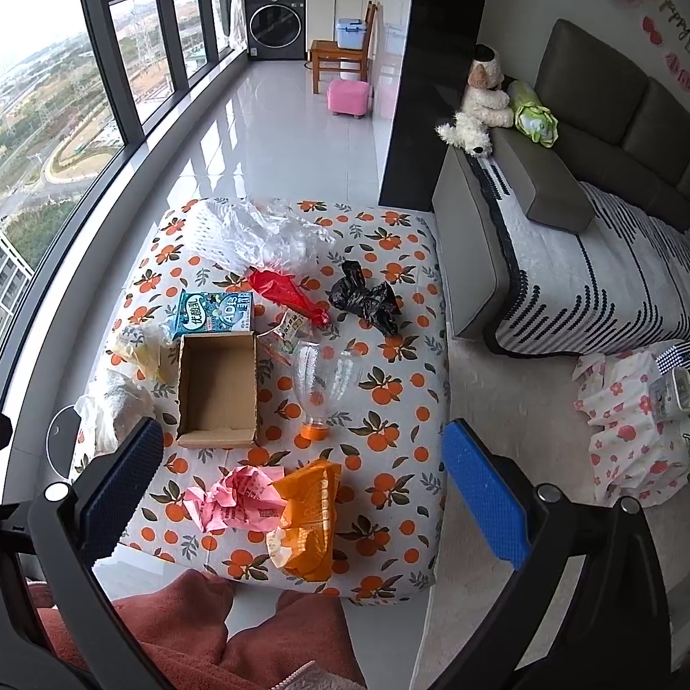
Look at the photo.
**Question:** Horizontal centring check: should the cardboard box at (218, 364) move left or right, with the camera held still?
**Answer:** right

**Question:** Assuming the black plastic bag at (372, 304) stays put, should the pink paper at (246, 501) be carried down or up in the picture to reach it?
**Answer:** up

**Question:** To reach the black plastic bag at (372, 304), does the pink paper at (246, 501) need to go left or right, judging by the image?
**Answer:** right

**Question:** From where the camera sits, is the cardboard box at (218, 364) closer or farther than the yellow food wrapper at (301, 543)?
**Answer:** farther

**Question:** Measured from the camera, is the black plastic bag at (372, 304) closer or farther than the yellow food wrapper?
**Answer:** farther

